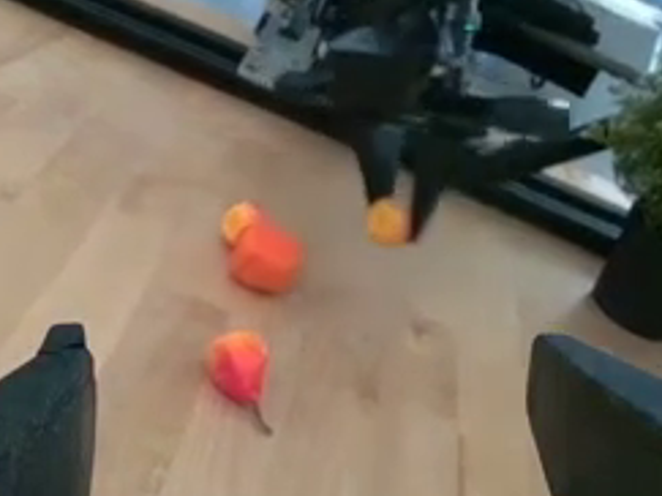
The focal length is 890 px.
how far apart the surface at <475, 459> and the surface at <178, 227> around 220 millimeters
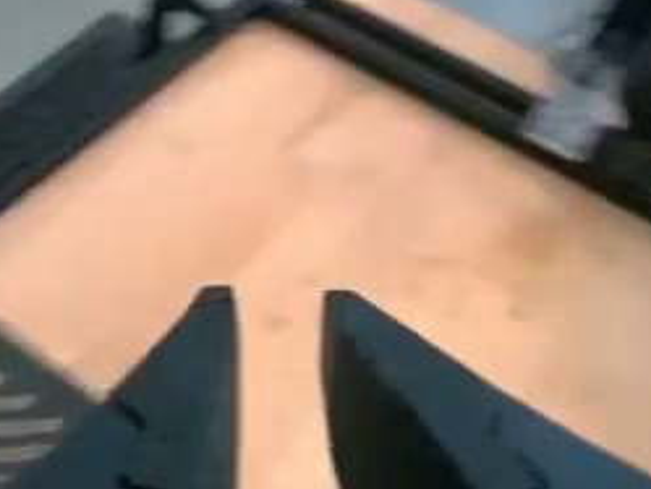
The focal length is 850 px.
how far apart the surface at <3, 231> and the surface at <129, 98> around 171 millimeters
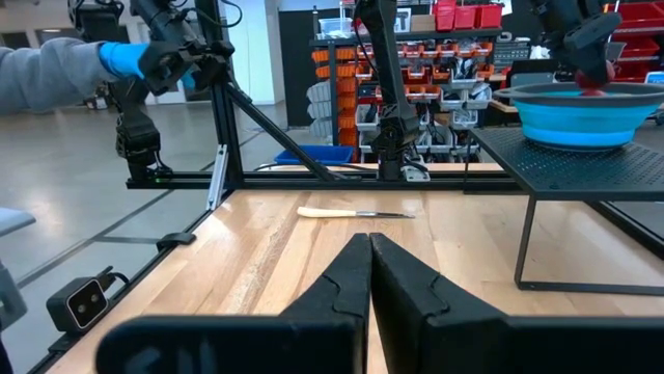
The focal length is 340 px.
how far apart the surface at <219, 80> and the surface at <563, 138> around 621 millimeters
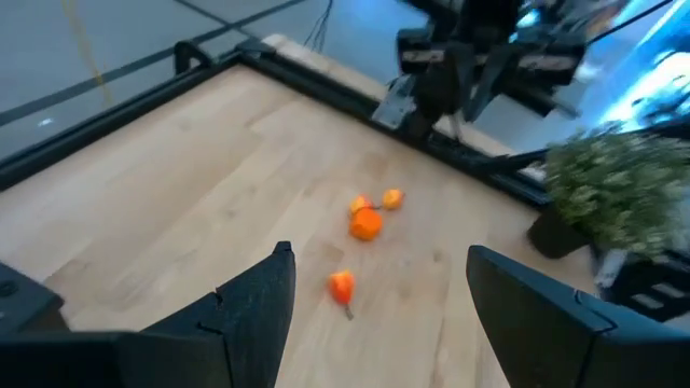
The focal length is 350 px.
how far apart the surface at <53, 153> and the surface at <111, 58> around 2007 millimeters
